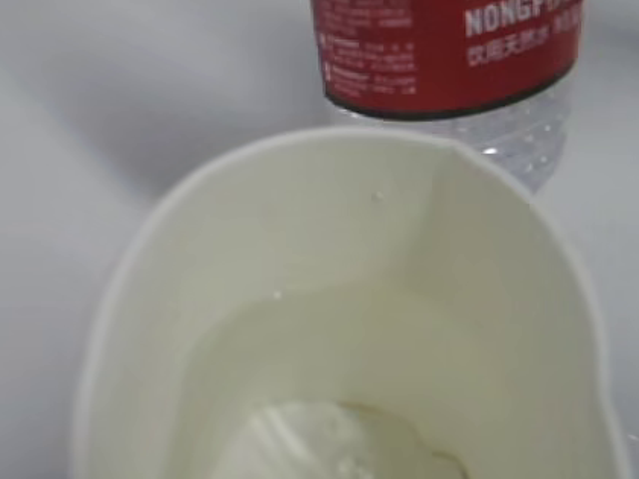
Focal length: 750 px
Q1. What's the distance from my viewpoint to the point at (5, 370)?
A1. approx. 24 cm

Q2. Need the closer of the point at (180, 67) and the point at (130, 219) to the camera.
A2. the point at (130, 219)

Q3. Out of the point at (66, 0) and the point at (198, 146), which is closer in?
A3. the point at (198, 146)

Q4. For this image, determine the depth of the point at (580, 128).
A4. approx. 36 cm

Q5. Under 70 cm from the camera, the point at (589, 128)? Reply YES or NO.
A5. YES

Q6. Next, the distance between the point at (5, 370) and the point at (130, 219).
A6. approx. 7 cm

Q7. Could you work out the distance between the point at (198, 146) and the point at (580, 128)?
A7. approx. 18 cm

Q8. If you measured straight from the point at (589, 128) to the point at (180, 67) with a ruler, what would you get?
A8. approx. 20 cm

